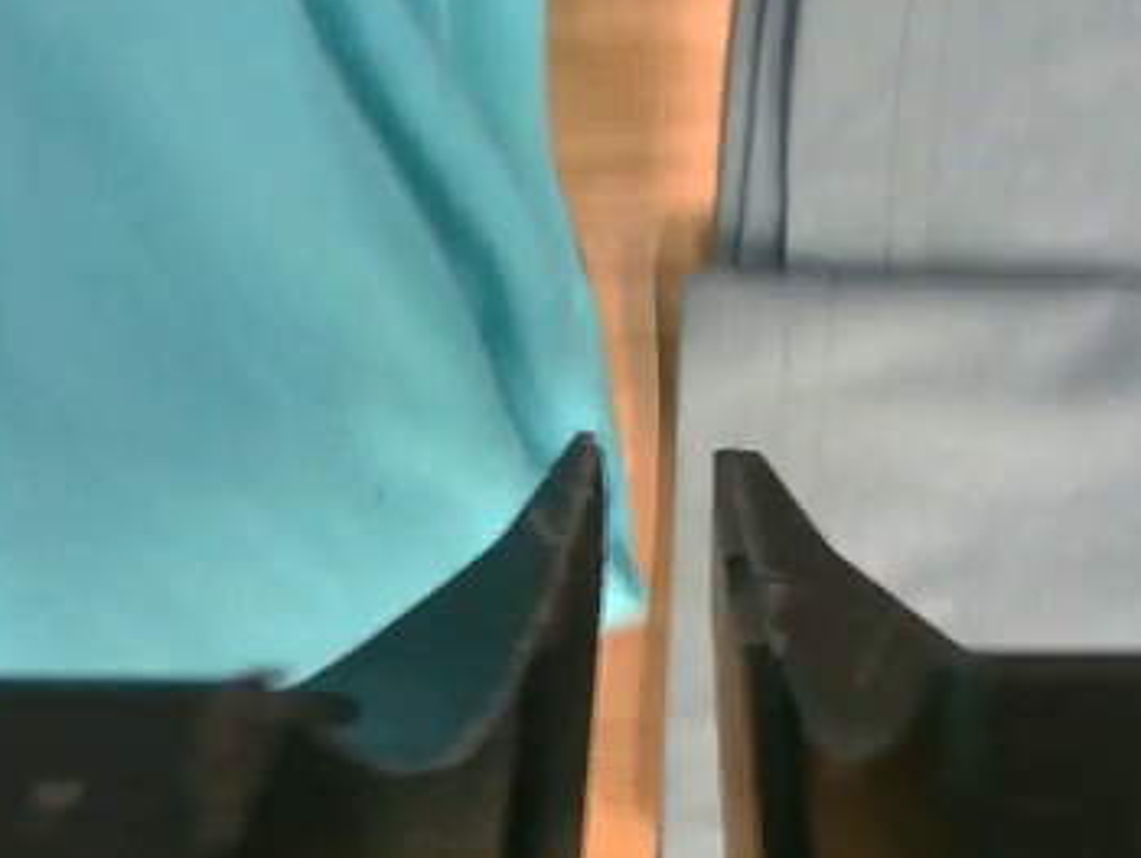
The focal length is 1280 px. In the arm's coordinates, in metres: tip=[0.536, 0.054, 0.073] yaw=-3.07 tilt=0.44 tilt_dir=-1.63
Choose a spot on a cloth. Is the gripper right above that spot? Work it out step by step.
Cloth: at (122, 318)
Where the gripper would land: (647, 275)
Offset right in the picture ≈ -0.061 m
Offset up in the picture ≈ 0.016 m (measured parallel to the ground, though from here the point appears below the landing spot)
Picture right, in the arm's axes = (cos(yaw), sin(yaw)) = (cos(-3.07), sin(-3.07)) = (-0.997, -0.072)
Picture up, in the arm's axes = (-sin(yaw), cos(yaw)) = (0.072, -0.997)
Move = offset right × picture right + offset up × picture up = -0.061 × (-0.997, -0.072) + 0.016 × (0.072, -0.997) = (0.062, -0.012) m
New position = tip + move = (0.536, 0.054) + (0.062, -0.012) = (0.598, 0.042) m
Distance to move = √(0.062² + (-0.012)²) = 0.063 m
Lined up (within 0.02 m)? 0.063 ≥ 0.02, so no
